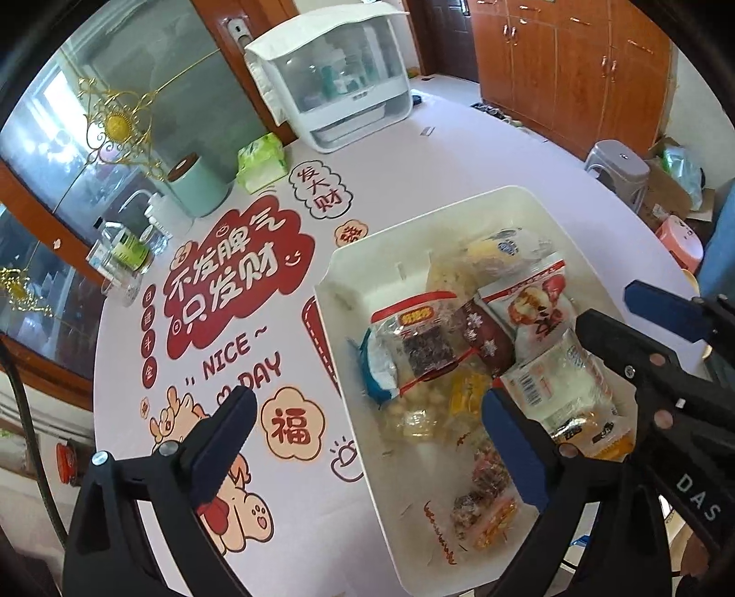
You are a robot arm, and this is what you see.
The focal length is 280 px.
What's the depth of the table at x=414, y=137 in this frame?
=> roughly 46.8 centimetres
Say which is more distant from the camera: point x=416, y=534 or point x=214, y=177.
=> point x=214, y=177
Estimate the distance between the camera and point x=207, y=237.
=> roughly 51.0 centimetres
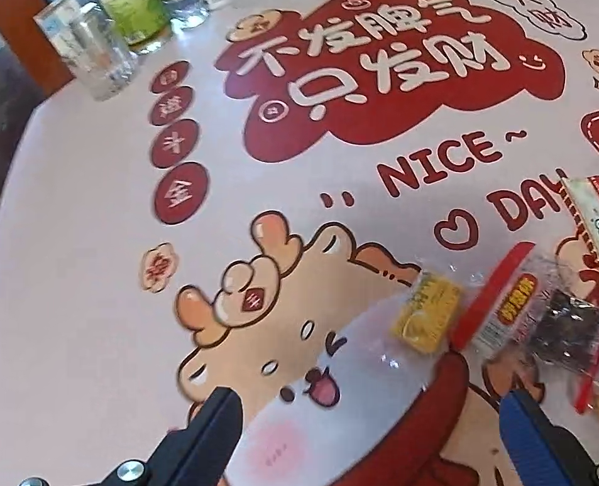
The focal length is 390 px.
What's the depth of point x=212, y=324 in this frame?
=> roughly 24.4 centimetres
Say which is more distant from the camera: point x=381, y=292 or the tablecloth at x=116, y=256.
=> the tablecloth at x=116, y=256
Estimate the distance between the camera and point x=59, y=386.
=> roughly 25.8 centimetres
